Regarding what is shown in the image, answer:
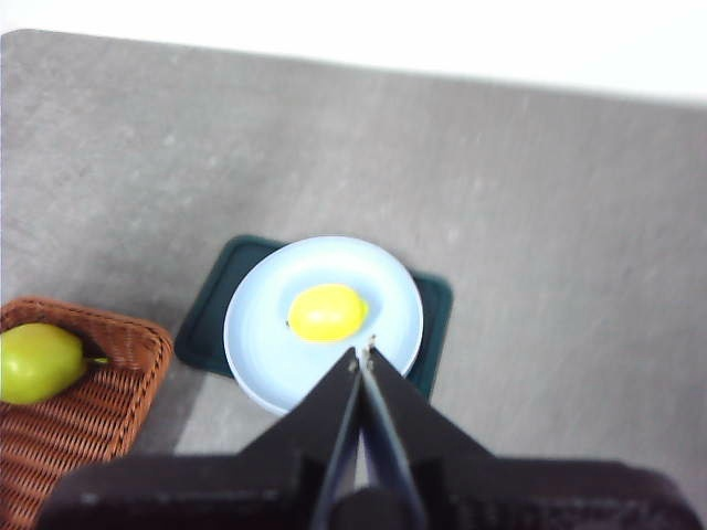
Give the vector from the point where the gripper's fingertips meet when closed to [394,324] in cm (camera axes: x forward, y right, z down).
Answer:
(39.5, 3.3, 3.4)

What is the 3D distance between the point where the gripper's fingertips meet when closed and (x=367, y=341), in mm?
392

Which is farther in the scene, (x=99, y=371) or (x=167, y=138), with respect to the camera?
(x=167, y=138)

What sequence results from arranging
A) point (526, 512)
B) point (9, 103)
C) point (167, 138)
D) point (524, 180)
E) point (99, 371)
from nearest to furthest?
point (526, 512)
point (99, 371)
point (524, 180)
point (167, 138)
point (9, 103)

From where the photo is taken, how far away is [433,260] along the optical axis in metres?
0.573

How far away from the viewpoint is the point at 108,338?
0.497 m

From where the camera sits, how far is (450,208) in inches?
24.17

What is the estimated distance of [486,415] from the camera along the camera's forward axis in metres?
0.473

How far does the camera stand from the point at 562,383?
1.588 ft

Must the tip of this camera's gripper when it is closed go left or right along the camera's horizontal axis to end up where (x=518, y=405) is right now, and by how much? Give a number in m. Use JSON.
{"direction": "right", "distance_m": 0.148}

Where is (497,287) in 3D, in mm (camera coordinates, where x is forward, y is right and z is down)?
(548, 149, 27)

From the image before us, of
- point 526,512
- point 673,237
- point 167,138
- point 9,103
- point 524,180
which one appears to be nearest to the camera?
point 526,512

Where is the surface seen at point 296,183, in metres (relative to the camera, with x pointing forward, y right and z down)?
(0.653, -0.086, -0.105)

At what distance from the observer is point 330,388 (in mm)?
103

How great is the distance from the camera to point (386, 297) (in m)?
0.535

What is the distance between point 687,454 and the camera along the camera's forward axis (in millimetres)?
441

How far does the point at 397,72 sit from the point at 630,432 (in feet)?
1.870

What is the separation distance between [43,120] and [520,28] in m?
0.704

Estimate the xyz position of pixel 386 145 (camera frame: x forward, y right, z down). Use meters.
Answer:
(0.680, 0.032, -0.162)

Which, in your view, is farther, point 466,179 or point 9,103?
point 9,103

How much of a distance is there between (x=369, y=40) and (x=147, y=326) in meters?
0.516

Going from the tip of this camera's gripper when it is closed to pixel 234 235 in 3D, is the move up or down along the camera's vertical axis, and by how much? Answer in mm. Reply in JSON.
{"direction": "up", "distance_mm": 64}

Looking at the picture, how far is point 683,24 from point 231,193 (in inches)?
23.40

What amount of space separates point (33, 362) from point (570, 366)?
505 millimetres

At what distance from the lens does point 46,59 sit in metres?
0.842

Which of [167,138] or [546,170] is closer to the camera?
[546,170]

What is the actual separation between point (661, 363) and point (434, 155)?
0.357 m
